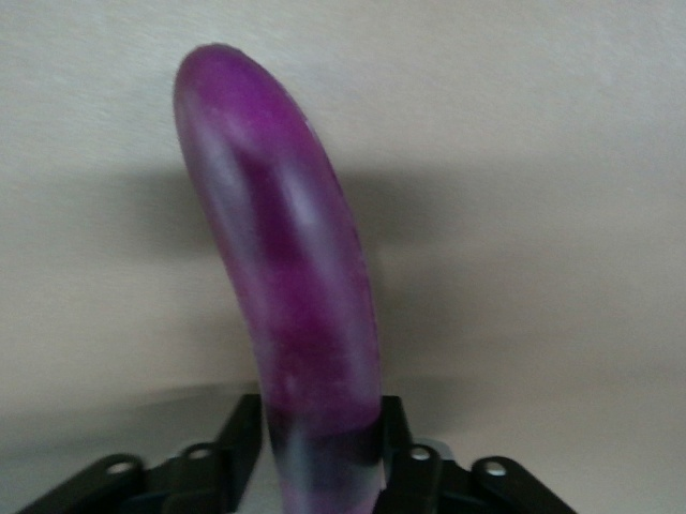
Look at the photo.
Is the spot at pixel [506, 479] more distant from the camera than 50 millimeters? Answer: yes
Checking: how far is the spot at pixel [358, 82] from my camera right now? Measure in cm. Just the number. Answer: 13.0
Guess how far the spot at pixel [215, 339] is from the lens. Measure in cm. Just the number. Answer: 14.7
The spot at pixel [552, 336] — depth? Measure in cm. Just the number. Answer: 17.0
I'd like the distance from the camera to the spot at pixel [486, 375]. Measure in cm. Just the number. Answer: 17.0
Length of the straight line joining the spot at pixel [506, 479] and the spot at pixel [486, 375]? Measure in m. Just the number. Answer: 0.071
